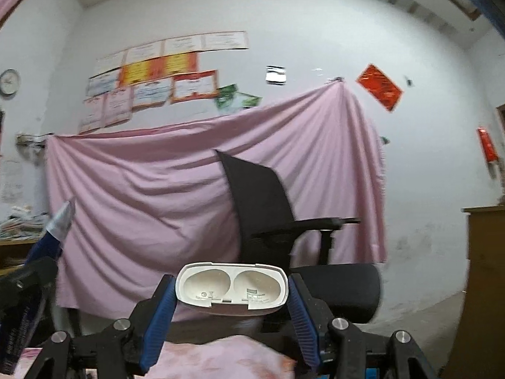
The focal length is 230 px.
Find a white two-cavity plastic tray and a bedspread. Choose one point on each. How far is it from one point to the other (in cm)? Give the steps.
White two-cavity plastic tray: pixel (230, 289), depth: about 10.6 cm
Bedspread: pixel (217, 372), depth: about 26.3 cm
Difference in the image plane: about 17.4 cm
Depth difference = 26.3 - 10.6 = 15.7 cm
Straight-line distance = sqrt(difference in the image plane^2 + depth difference^2) = sqrt(17.4^2 + 15.7^2) = 23.4 cm
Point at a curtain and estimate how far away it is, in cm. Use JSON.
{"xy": [167, 194], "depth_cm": 107.6}
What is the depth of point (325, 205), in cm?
108.6
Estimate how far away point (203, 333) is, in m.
1.092
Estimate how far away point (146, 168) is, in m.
1.083
